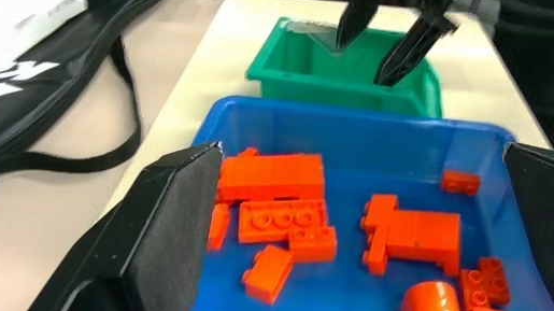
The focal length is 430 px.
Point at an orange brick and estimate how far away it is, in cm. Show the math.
Location: (264, 280)
Opposite edges: (255, 297), (279, 248)
Size in pixels = sqrt((279 - 255)^2 + (297 - 248)^2) = 55 px
True size: about 3.2 cm
Depth = focal length * true size / size in pixels = 430 * 3.2 / 55 = 25.0 cm
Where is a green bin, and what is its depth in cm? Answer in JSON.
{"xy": [295, 78], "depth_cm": 33.5}
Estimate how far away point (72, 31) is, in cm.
45.3
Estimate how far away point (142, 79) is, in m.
0.449
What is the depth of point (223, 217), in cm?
28.7
